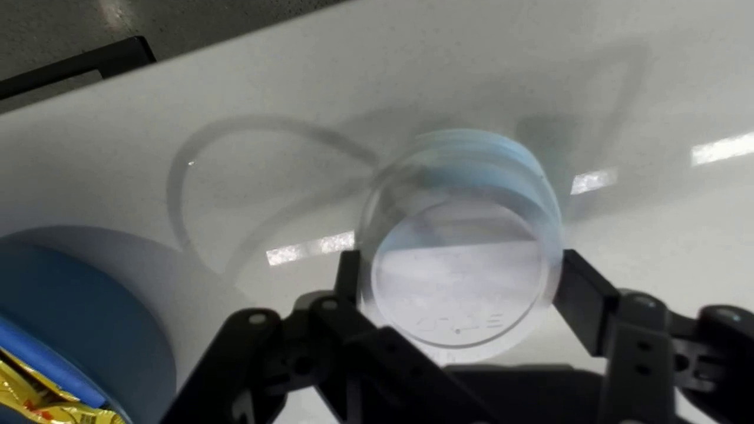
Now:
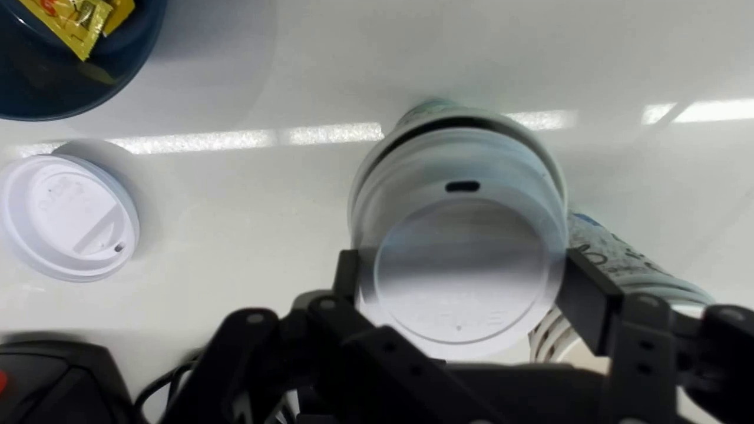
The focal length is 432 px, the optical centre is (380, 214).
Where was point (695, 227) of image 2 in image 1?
out of view
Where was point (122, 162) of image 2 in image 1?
out of view
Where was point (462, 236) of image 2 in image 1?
moved
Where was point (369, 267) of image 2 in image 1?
moved
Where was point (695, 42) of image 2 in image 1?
out of view
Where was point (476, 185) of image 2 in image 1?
moved
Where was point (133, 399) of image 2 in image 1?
out of view
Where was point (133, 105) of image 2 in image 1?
out of view
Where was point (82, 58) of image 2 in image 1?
out of view
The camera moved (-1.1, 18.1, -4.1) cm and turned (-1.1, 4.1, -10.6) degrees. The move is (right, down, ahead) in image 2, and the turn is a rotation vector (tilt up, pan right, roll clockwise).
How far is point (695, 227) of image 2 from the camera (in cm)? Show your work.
Match in image 1: out of view, so can't triangulate
Estimated depth ~ 29.3 cm
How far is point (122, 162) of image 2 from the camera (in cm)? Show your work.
Match in image 1: out of view, so can't triangulate
Estimated depth ~ 29.5 cm
